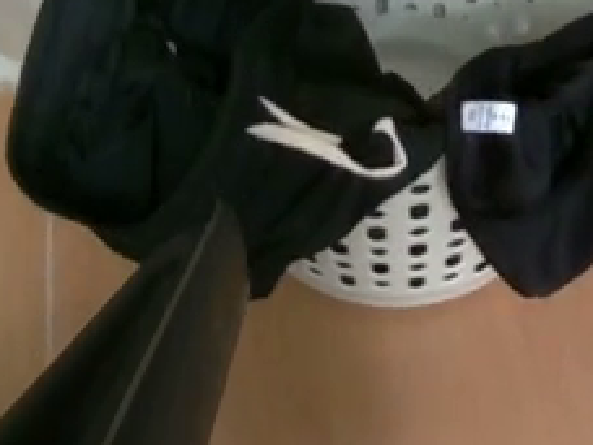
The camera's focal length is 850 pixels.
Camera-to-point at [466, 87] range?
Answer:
543 millimetres.
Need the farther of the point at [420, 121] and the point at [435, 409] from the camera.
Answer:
The point at [435, 409].
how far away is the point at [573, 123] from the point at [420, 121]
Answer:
100 millimetres.
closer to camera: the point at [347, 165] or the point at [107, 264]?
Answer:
The point at [347, 165].
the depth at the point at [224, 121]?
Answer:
499 millimetres.
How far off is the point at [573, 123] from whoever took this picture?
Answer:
535 millimetres.
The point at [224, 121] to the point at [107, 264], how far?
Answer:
435 millimetres.
